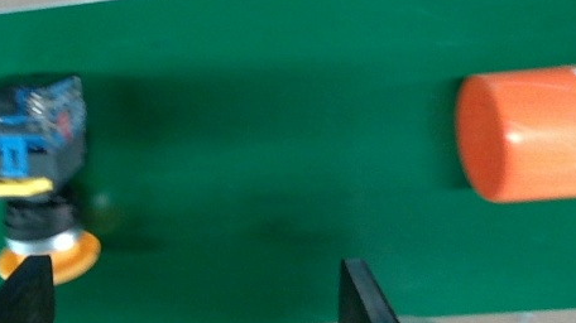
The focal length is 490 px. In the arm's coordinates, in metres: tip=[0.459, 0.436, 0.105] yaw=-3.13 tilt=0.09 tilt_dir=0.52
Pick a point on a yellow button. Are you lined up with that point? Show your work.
Yellow button: at (18, 188)
Going straight down, the gripper lands at: (214, 220)
Offset right in the picture ≈ -0.065 m
Offset up in the picture ≈ 0.026 m
Picture right, in the arm's axes = (cos(yaw), sin(yaw)) = (cos(-3.13), sin(-3.13)) = (-1.000, -0.012)
Picture up, in the arm's axes = (-sin(yaw), cos(yaw)) = (0.012, -1.000)
Move = offset right × picture right + offset up × picture up = -0.065 × (-1.000, -0.012) + 0.026 × (0.012, -1.000) = (0.065, -0.025) m
Goal = tip + move = (0.459, 0.436) + (0.065, -0.025) = (0.524, 0.411) m
Length of the move = √(0.065² + (-0.025)²) = 0.070 m
Lined up (within 0.02 m)? 0.070 ≥ 0.02, so no
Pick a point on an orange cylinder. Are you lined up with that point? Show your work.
Orange cylinder: at (546, 138)
Going straight down, the gripper lands at: (214, 220)
Offset right in the picture ≈ 0.114 m
Offset up in the picture ≈ 0.044 m
Picture right, in the arm's axes = (cos(yaw), sin(yaw)) = (cos(-3.13), sin(-3.13)) = (-1.000, -0.012)
Picture up, in the arm's axes = (-sin(yaw), cos(yaw)) = (0.012, -1.000)
Move = offset right × picture right + offset up × picture up = 0.114 × (-1.000, -0.012) + 0.044 × (0.012, -1.000) = (-0.113, -0.045) m
Goal = tip + move = (0.459, 0.436) + (-0.113, -0.045) = (0.346, 0.391) m
Length of the move = √((-0.113)² + (-0.045)²) = 0.122 m
Lined up (within 0.02 m)? 0.122 ≥ 0.02, so no
